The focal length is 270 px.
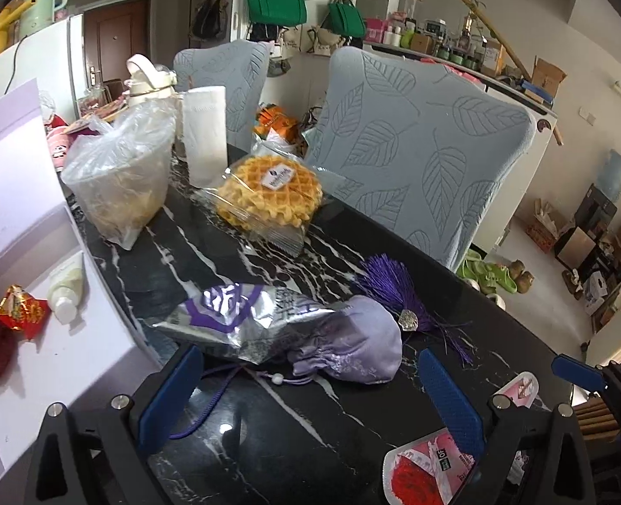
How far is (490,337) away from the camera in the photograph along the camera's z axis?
202mm

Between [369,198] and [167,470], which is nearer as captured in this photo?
[167,470]

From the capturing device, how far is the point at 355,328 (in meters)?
0.160

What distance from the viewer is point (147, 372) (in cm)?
12.4

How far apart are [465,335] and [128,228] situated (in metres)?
0.352

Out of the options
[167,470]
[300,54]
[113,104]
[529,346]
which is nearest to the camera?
[167,470]

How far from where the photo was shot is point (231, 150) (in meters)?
0.424

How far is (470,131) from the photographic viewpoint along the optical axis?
385mm

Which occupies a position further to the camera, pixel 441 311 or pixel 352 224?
pixel 352 224

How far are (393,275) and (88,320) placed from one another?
28.1cm

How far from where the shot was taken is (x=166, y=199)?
0.304m

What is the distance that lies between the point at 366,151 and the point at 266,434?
51.5cm

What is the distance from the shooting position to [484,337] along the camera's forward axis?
0.202 m

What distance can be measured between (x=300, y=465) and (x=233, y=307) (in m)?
0.108

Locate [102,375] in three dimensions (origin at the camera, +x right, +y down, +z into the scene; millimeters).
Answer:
(-107, 61, 94)

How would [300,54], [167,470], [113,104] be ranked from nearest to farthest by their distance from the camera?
[167,470] < [113,104] < [300,54]

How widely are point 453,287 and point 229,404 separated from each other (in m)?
0.230

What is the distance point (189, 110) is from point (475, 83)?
52.27 inches

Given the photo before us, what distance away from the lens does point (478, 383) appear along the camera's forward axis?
6.62 inches

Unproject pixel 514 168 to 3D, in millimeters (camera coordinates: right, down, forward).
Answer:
(1075, -462, 1054)

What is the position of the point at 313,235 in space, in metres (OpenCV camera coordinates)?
(0.004, -0.018, 0.276)

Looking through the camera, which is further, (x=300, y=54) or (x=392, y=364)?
(x=300, y=54)

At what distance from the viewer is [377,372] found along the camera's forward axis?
155mm
